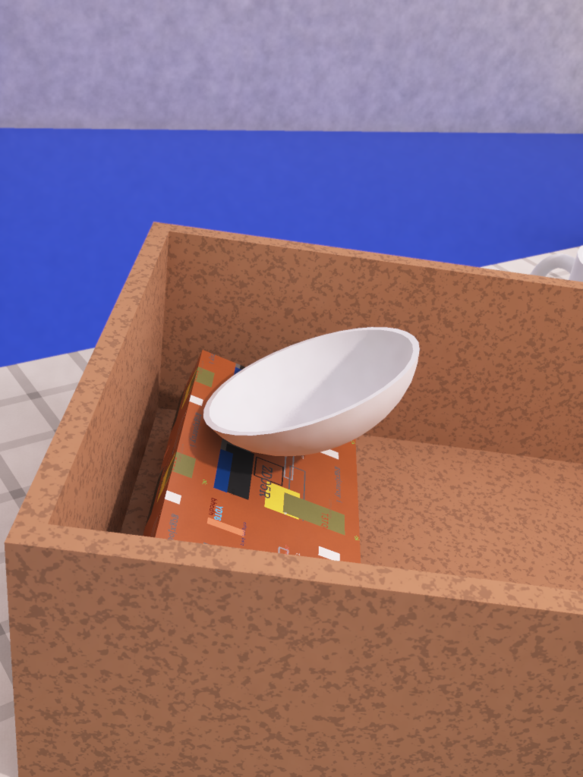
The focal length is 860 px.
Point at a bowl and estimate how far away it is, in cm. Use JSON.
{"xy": [315, 392], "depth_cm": 45.6}
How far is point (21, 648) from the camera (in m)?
0.284
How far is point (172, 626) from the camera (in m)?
0.276
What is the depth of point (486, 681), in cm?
28.4
